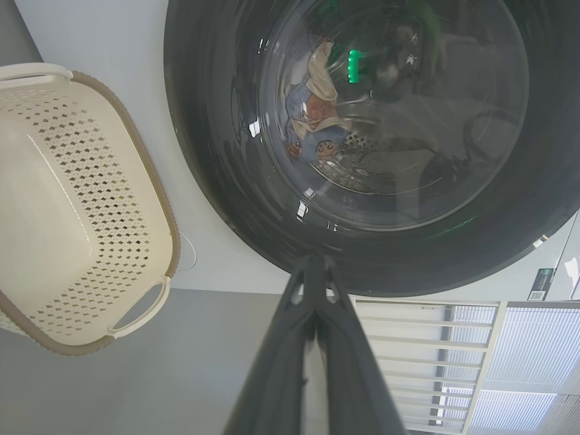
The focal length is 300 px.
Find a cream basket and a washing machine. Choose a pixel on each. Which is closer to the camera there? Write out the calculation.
Cream basket: at (58, 233), depth ~ 40.8 cm
Washing machine: at (429, 139), depth ~ 36.0 cm
Comparison: 36.0 < 40.8
Answer: washing machine
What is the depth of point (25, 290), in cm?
35.7
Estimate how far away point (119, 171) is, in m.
0.406
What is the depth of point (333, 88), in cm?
39.6
